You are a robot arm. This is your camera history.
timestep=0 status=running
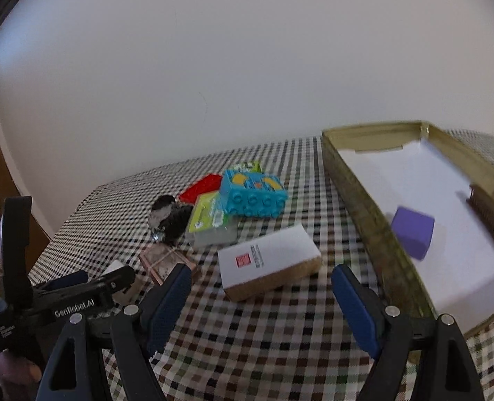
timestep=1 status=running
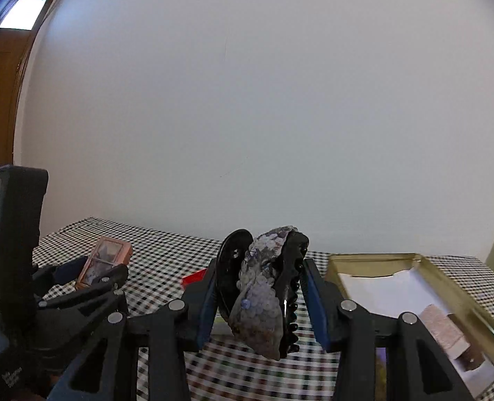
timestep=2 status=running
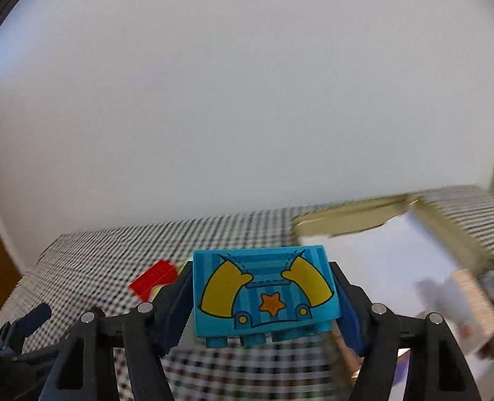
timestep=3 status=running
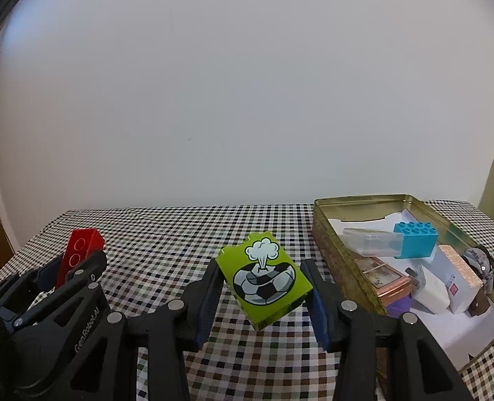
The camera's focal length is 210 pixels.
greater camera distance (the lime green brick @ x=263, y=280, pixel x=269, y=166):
Pixel x=269, y=166
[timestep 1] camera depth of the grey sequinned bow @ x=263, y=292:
9 centimeters
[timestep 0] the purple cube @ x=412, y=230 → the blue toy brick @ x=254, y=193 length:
15 centimeters
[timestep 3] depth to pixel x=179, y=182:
51 centimeters
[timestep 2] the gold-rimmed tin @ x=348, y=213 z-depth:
37 centimeters
